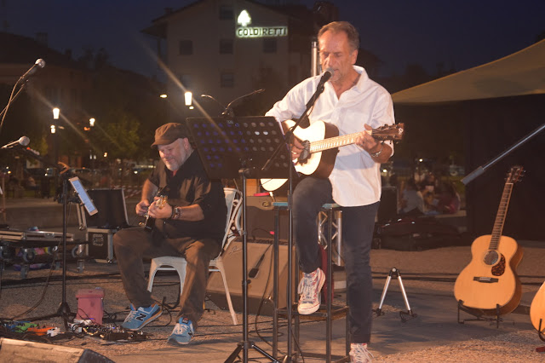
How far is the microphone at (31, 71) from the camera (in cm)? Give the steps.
Opposite edges: (41, 58), (19, 81)
Real size across the view ≈ 26.1 cm
Size in the image = √((41 - 19)² + (81 - 58)²) = 32 px
Focal length ≈ 730 px
Depth = focal length × real size / size in the image = 730 × 26.1 / 32 = 595.4 cm
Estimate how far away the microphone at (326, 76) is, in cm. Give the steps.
Opposite edges: (332, 68), (320, 82)
Real size across the view ≈ 11.0 cm
Size in the image = √((332 - 320)² + (82 - 68)²) = 18 px
Depth = focal length × real size / size in the image = 730 × 11.0 / 18 = 446.1 cm
